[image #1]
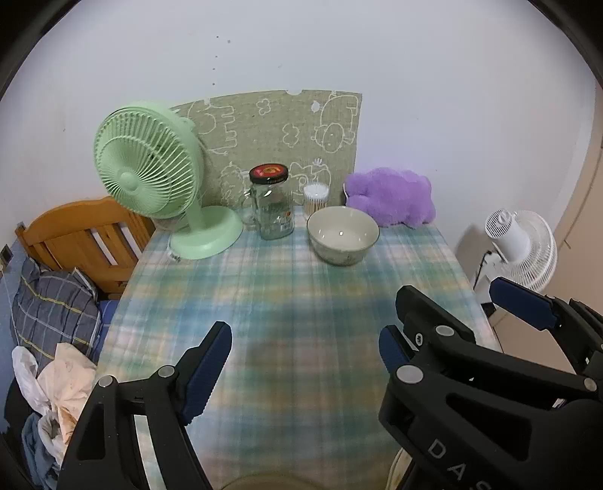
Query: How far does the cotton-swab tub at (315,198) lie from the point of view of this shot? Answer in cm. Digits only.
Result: 46.3
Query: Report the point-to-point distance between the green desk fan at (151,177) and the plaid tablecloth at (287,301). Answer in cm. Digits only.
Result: 28.4
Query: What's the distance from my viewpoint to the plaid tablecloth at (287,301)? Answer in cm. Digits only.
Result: 36.9
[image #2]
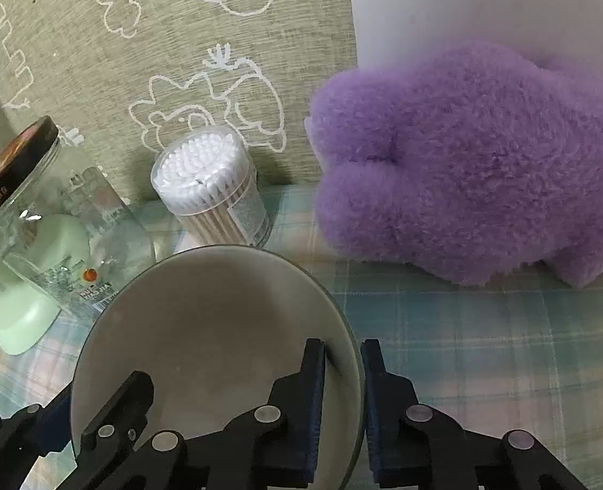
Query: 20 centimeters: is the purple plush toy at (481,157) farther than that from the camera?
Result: No.
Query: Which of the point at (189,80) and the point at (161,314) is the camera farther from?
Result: point at (189,80)
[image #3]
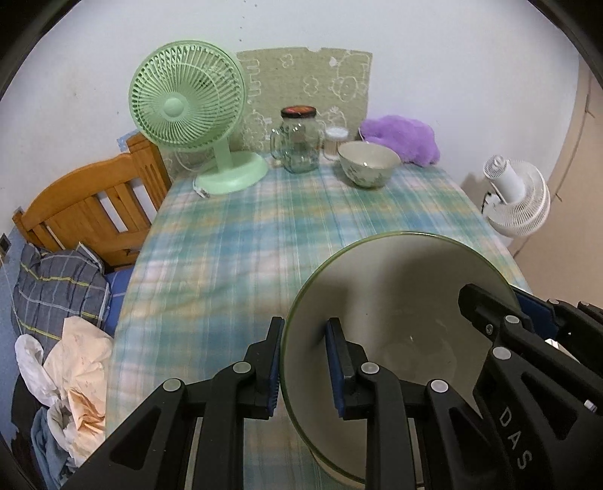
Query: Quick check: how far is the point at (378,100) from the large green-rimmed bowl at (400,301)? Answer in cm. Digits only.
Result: 56.6
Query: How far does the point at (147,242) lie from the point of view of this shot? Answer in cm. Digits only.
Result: 35.9
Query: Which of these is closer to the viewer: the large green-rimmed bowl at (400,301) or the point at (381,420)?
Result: point at (381,420)
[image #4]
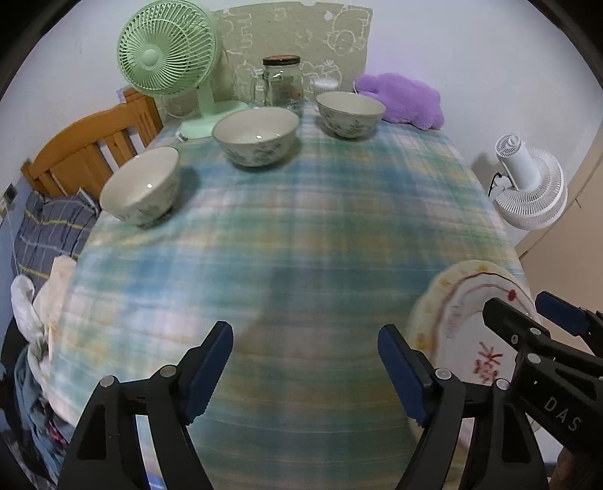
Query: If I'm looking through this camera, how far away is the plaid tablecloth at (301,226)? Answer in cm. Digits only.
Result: 26.9
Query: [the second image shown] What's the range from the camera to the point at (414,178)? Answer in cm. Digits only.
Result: 15.5
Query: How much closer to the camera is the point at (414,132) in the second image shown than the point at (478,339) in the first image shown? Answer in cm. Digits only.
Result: 15.2
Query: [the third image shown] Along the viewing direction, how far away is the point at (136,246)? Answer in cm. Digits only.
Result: 69.8
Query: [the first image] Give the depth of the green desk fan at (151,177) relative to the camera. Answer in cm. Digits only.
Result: 25.7
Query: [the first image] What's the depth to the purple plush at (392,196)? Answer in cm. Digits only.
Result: 46.1
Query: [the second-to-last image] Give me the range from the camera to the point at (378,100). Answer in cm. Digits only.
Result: 46.4
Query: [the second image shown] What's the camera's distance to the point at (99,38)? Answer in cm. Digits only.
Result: 17.2
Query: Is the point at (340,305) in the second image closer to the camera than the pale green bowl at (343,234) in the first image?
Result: Yes.
